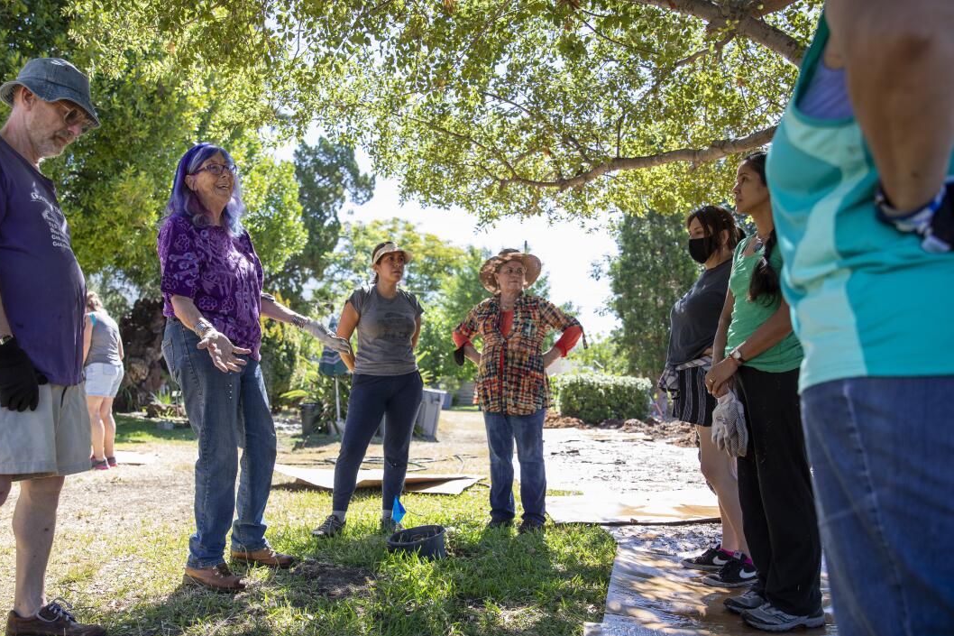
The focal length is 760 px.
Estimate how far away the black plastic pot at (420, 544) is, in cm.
423.0
